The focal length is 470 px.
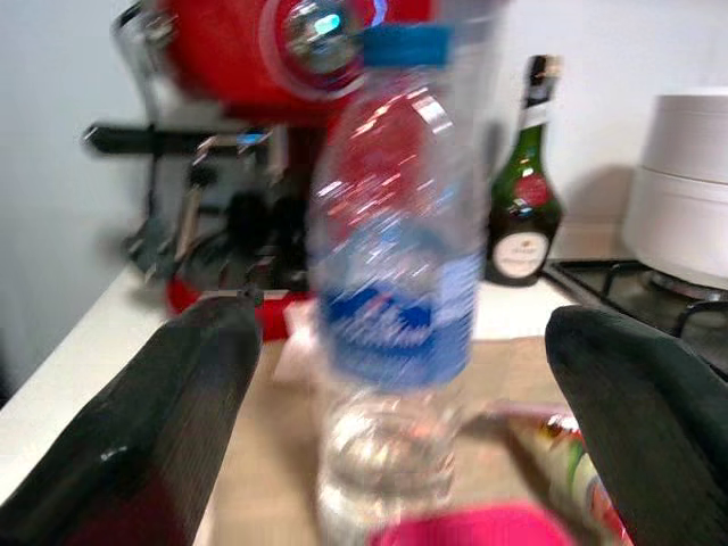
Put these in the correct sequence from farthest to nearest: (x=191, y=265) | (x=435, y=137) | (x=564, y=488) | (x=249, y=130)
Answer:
(x=191, y=265), (x=249, y=130), (x=564, y=488), (x=435, y=137)

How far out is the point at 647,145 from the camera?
0.463 metres

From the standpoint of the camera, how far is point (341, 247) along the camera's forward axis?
0.471 feet

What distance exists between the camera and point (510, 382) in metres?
0.330

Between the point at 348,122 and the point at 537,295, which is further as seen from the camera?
the point at 537,295

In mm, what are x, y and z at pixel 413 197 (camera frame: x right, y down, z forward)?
(14, -24, 140)

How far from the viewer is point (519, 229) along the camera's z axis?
0.483m

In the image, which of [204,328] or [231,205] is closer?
[204,328]

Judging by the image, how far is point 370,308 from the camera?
0.478ft

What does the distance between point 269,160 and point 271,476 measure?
238 millimetres

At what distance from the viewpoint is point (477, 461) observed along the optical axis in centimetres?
25.7

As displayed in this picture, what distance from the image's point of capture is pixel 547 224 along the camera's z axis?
487 mm

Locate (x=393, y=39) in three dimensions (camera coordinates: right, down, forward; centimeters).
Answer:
(0.7, -6.8, 13.1)

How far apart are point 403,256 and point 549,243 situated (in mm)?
408

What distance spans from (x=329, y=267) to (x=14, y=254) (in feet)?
1.714

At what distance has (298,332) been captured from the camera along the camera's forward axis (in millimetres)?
347

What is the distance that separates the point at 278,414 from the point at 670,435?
0.823 feet

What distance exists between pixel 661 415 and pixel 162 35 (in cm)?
33.2

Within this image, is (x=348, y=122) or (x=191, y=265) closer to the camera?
(x=348, y=122)

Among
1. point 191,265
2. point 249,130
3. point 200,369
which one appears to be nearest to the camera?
point 200,369

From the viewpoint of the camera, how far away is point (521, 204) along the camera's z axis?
18.86 inches

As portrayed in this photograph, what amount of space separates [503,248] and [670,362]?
1.446 ft

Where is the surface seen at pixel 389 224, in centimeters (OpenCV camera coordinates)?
(0.6, -1.5, 14.0)
